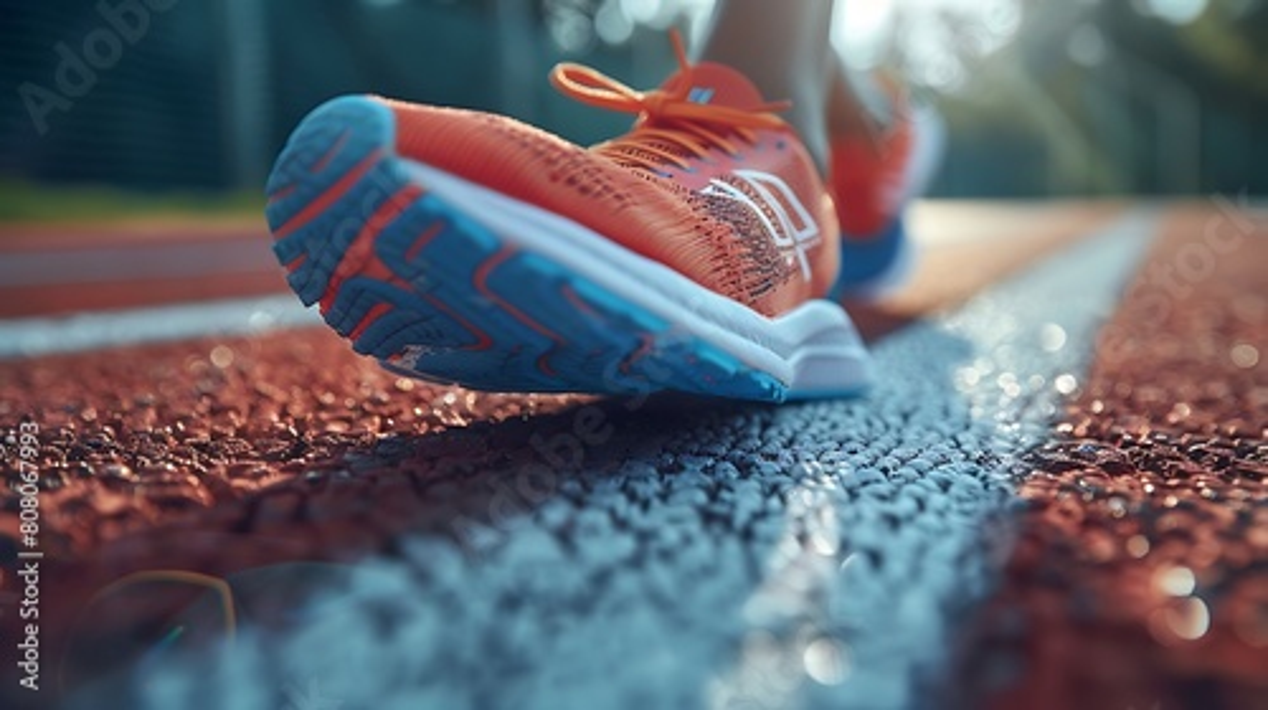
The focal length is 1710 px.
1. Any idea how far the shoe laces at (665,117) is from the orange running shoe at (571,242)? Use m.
Estimated: 0.207 m.
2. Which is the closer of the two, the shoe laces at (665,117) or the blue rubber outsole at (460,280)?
Should be the blue rubber outsole.
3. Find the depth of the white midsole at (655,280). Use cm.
Looks like 67.6 cm.
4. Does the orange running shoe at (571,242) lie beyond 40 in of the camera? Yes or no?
No
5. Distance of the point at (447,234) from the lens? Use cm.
That's 62.7 cm.
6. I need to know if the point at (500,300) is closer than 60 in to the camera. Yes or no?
Yes
